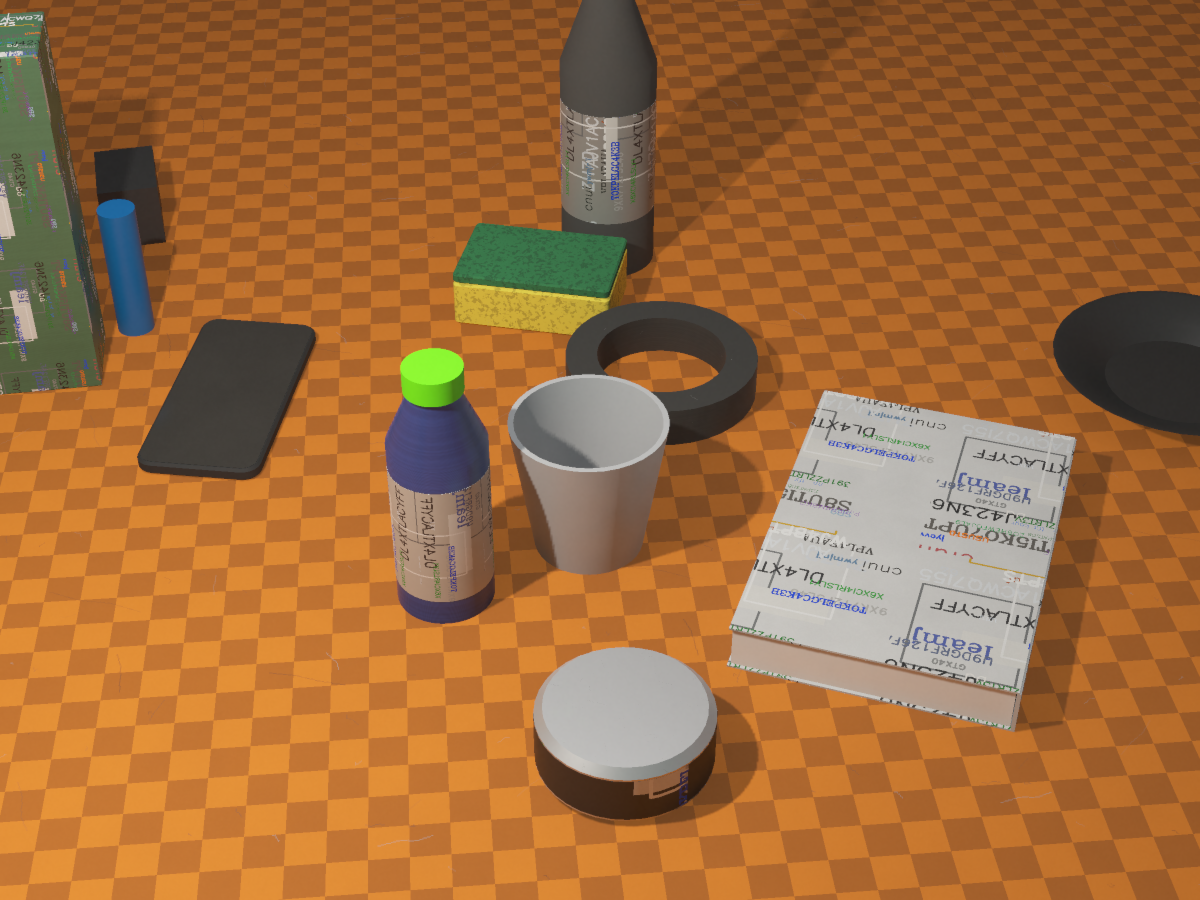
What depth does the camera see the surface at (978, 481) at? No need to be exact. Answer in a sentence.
It's 102 cm away.
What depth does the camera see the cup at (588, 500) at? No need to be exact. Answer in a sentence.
It's 96 cm away.
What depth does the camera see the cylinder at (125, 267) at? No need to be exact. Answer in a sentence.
It's 114 cm away.
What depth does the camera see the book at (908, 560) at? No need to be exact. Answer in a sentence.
It's 97 cm away.
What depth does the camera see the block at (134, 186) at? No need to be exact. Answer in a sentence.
It's 124 cm away.
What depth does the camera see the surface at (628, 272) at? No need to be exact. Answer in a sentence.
It's 123 cm away.
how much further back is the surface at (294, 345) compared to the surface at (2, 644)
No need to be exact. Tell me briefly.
19 cm.
